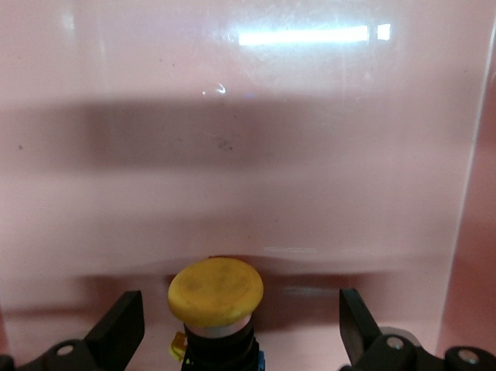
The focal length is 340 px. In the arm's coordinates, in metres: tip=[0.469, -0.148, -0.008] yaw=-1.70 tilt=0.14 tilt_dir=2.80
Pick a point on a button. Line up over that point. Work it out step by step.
Button: pixel (215, 292)
Where the gripper would land: (241, 296)
Error right in the picture ≈ -0.009 m
Error up in the picture ≈ 0.016 m
Picture right, in the arm's axes = (cos(yaw), sin(yaw)) = (cos(-1.70), sin(-1.70)) = (-0.129, -0.992)
Picture up, in the arm's axes = (-sin(yaw), cos(yaw)) = (0.992, -0.129)
Move = error right · picture right + error up · picture up = -0.009 · (-0.129, -0.992) + 0.016 · (0.992, -0.129) = (0.017, 0.007) m
Target = tip + move = (0.469, -0.148) + (0.017, 0.007) = (0.486, -0.141) m
Distance to move = √(0.017² + 0.007²) = 0.018 m
Lined up before the move (within 0.02 m)? 0.018 < 0.02, so yes
